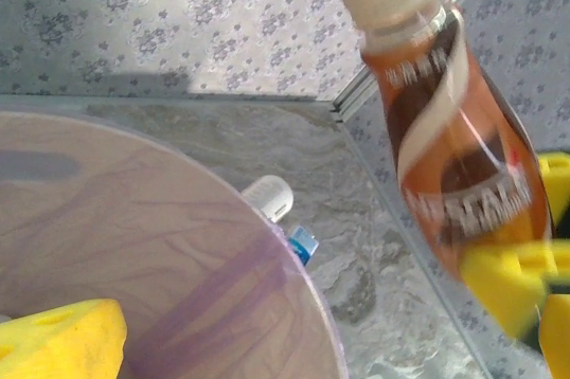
<question>Say how far the tool tip is from the brown Nescafe bottle at column 465, row 163.</question>
<answer>Approximately 0.087 metres.</answer>
